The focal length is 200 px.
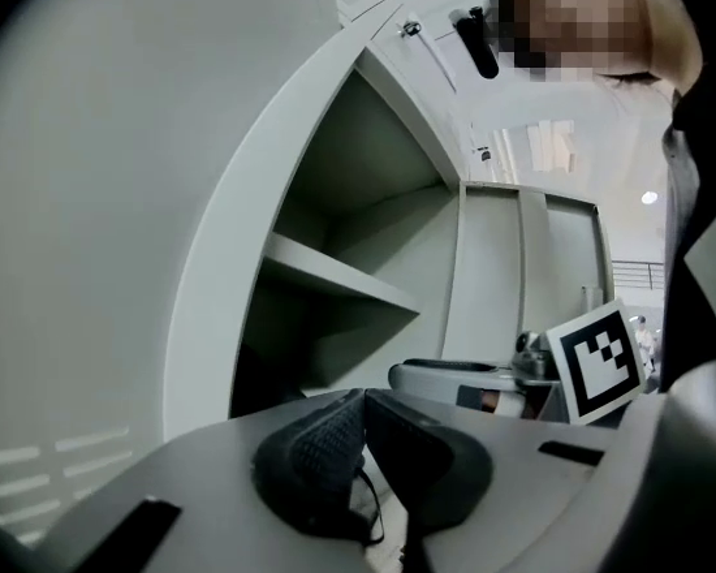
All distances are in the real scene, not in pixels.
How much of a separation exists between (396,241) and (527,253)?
23.1cm

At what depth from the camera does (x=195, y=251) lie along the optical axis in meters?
0.07

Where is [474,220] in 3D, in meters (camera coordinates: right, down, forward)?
(0.188, -0.108, 0.283)

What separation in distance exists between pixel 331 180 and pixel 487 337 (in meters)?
0.41

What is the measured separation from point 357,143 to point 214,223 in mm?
307

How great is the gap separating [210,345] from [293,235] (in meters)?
0.48

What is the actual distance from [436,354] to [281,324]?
15.05 inches

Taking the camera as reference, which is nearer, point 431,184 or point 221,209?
point 221,209

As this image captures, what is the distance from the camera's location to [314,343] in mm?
479

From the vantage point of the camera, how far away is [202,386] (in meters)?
0.07

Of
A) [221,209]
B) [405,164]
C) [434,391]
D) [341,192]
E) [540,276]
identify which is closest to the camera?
[221,209]

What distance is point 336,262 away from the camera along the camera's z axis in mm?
183

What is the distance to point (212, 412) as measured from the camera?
0.216ft

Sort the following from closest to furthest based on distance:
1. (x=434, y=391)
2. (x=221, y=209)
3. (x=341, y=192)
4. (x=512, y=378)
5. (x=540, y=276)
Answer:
(x=221, y=209) → (x=512, y=378) → (x=434, y=391) → (x=540, y=276) → (x=341, y=192)

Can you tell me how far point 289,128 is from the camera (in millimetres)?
90

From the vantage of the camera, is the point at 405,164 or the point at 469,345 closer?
the point at 469,345

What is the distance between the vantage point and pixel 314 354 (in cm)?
46.8

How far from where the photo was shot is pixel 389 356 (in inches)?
12.57

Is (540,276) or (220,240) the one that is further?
(540,276)

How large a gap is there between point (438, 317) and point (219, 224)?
284 mm

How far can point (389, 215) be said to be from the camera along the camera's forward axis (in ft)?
1.36

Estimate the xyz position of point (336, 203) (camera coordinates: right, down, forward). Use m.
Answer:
(-0.055, -0.212, 0.483)

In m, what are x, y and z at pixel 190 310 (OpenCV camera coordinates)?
(-0.066, 0.009, 0.064)
